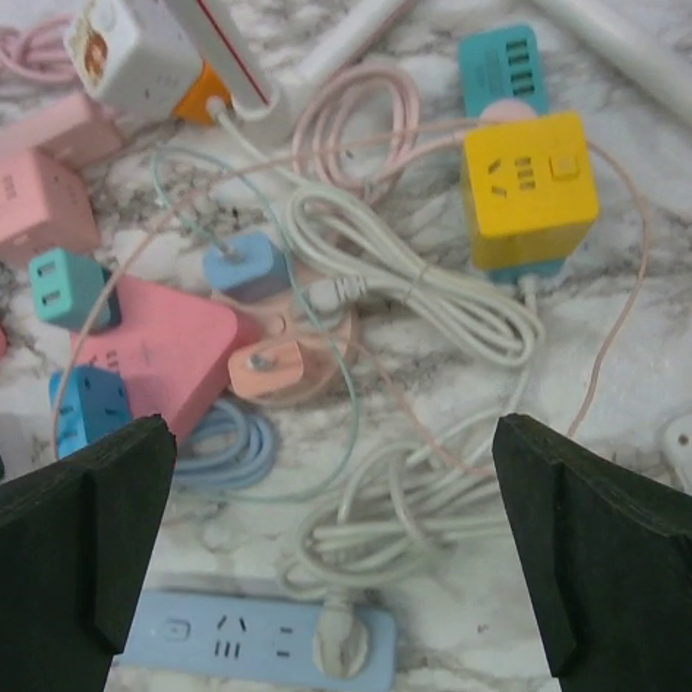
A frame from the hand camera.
Q1. To line up the gripper with the pale blue power strip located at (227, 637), which way, left or right, should the gripper be moved in the camera's view?
A1. Left.

Q2. If the pale blue power strip and the white plug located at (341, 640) were both pushed leftward across the camera's view, which of the white plug or the pale blue power strip would be in the lead?
A2. The pale blue power strip.

